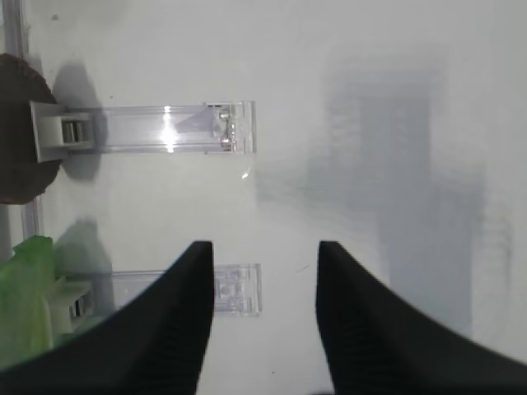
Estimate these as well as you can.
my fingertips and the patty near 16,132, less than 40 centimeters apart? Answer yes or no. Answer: yes
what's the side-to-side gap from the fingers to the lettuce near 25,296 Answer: 14.6 centimeters left
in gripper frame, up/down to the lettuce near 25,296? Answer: 8.7 centimeters down
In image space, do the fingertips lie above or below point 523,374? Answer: above
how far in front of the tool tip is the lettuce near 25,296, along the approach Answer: ~10.2 centimeters
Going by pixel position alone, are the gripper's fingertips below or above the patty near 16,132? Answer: below
